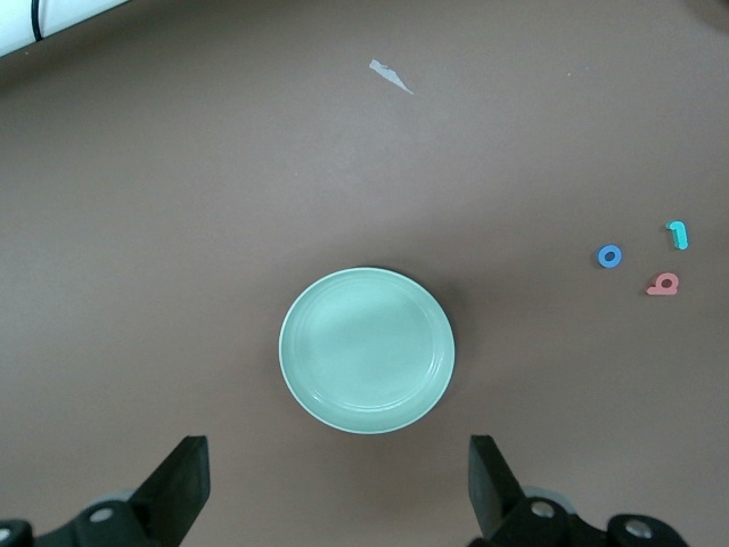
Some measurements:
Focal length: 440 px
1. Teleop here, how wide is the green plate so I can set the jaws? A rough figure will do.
Roughly 196 millimetres
